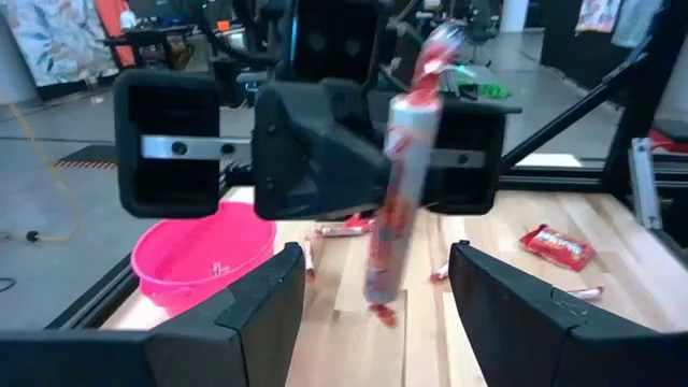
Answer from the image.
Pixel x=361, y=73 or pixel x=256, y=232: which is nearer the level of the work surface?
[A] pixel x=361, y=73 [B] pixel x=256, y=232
B
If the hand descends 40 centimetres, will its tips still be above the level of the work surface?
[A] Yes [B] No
B
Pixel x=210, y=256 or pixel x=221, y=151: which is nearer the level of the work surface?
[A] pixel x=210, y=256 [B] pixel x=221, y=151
A
